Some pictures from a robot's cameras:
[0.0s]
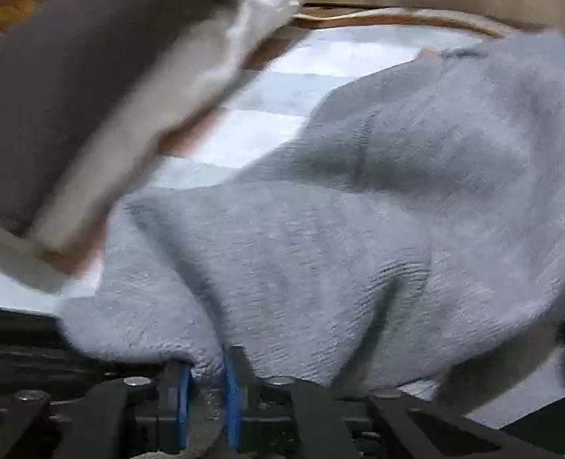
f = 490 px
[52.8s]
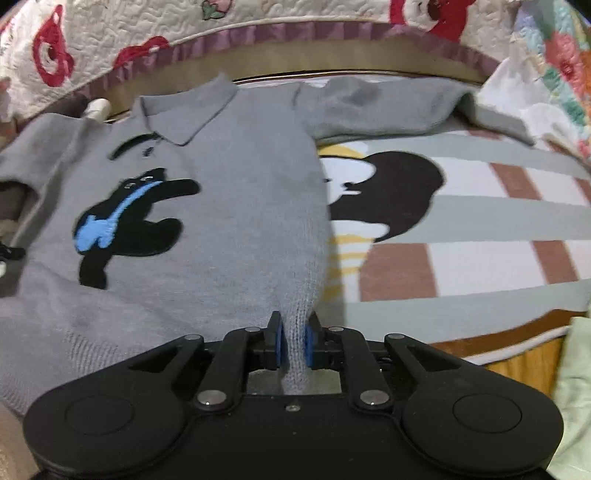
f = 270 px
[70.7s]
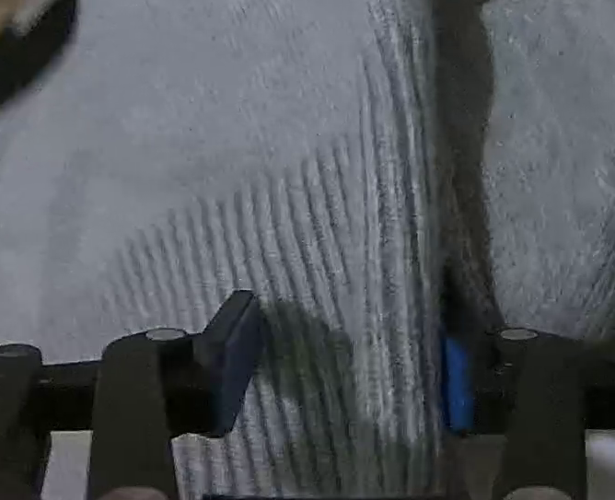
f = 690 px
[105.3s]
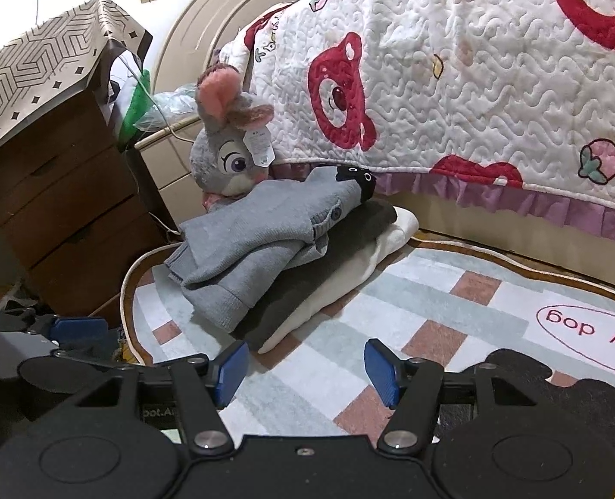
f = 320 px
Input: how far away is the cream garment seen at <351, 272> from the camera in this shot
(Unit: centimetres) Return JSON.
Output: {"value_cm": 52.4}
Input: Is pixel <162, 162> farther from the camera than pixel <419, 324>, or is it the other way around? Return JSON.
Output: {"value": "pixel <162, 162>"}
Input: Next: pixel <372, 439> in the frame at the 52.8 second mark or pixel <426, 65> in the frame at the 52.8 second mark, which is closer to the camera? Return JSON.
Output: {"value": "pixel <372, 439> in the frame at the 52.8 second mark"}
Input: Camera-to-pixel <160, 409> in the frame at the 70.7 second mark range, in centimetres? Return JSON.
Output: {"value_cm": 7.8}
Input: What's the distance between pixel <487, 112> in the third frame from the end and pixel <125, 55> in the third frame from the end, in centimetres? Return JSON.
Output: {"value_cm": 76.7}
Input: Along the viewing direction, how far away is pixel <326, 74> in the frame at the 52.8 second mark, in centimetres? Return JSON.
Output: {"value_cm": 47.5}
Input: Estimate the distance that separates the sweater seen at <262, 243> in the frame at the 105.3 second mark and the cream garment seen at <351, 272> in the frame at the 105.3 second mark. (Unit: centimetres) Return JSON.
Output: {"value_cm": 16.6}
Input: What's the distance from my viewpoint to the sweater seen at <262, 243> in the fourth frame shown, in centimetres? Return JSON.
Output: {"value_cm": 44.1}
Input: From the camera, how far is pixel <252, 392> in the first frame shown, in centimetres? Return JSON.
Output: {"value_cm": 10.0}
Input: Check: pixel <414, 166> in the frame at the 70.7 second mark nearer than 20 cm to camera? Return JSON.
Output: {"value": true}
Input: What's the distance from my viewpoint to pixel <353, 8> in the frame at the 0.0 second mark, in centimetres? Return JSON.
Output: {"value_cm": 52.2}
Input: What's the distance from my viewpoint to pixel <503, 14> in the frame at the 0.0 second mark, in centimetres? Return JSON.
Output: {"value_cm": 43.2}
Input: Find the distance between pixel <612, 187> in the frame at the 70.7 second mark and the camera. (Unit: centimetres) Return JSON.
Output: {"value_cm": 11.3}
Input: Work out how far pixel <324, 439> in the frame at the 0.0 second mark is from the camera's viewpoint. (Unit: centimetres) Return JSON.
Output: {"value_cm": 7.4}
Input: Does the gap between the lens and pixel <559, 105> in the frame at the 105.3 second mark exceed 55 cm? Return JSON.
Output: {"value": false}
